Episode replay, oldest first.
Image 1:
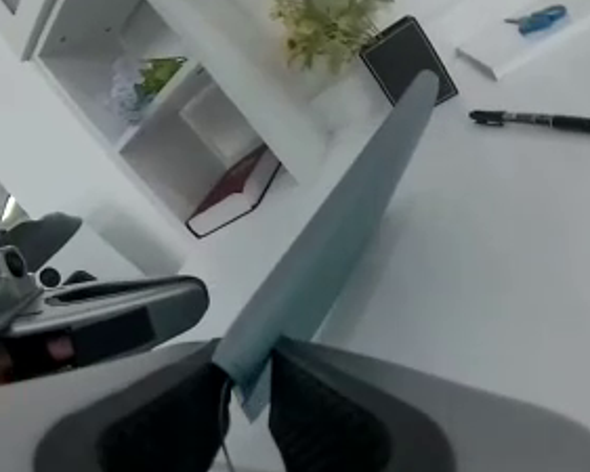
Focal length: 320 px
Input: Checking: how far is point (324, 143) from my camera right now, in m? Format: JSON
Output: {"result_m": 0.581}
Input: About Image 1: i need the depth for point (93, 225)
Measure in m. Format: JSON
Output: {"result_m": 1.105}
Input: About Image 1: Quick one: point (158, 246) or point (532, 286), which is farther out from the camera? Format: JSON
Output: {"result": "point (158, 246)"}
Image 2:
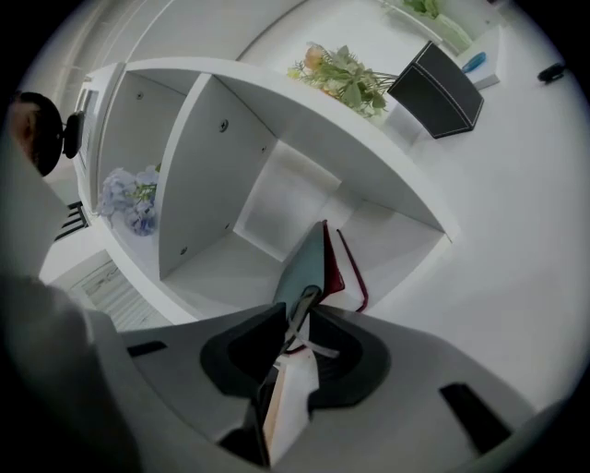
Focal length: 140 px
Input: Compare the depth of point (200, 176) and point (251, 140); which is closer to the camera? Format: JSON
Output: {"result": "point (200, 176)"}
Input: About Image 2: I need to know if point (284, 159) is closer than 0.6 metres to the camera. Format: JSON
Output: {"result": true}
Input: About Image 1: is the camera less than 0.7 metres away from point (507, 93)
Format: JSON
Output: {"result": true}
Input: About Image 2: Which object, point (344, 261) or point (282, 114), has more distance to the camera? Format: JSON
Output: {"result": "point (344, 261)"}
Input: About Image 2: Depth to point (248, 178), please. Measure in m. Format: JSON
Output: {"result_m": 0.259}
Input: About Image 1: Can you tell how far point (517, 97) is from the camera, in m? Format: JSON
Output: {"result_m": 0.289}
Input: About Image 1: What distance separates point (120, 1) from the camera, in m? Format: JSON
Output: {"result_m": 0.461}
